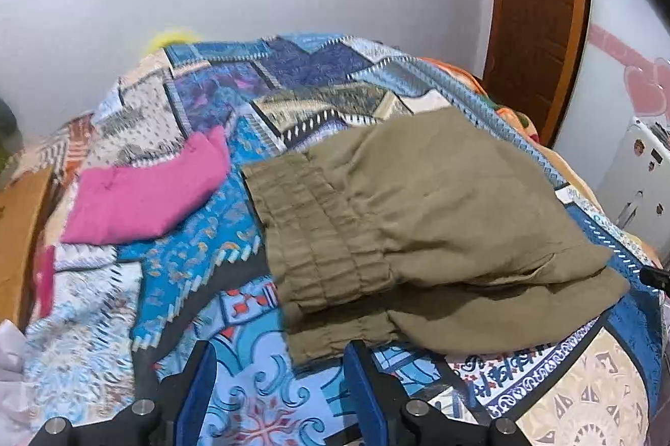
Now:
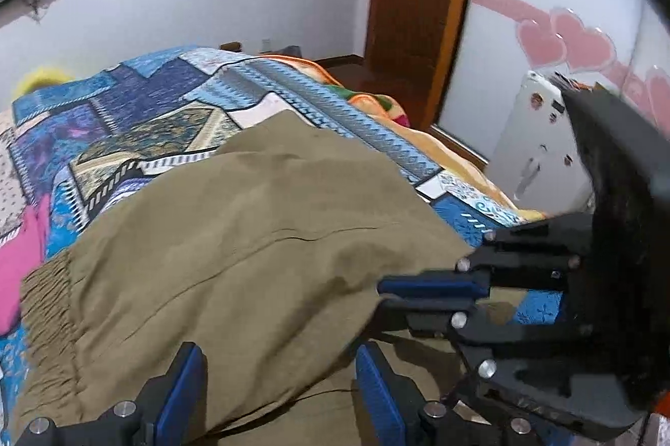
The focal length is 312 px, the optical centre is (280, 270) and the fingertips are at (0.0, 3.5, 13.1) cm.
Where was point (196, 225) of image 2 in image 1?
[431, 156]
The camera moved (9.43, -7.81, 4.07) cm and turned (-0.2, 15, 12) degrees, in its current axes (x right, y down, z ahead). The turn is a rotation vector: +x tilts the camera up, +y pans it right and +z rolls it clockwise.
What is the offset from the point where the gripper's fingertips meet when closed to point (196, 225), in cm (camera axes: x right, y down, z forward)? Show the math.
In image 1: (431, 156)
Lens distortion: too large to triangulate
Depth by eye ≈ 17.6 cm
Right of the camera ≈ -4.9 cm
Down from the camera ≈ -2.6 cm
Offset = (right, down, depth) - fingertips = (-4.9, -2.6, 17.6) - (0.0, 3.5, 13.1) = (-4.9, -6.1, 4.5) cm
Between the fingers? no
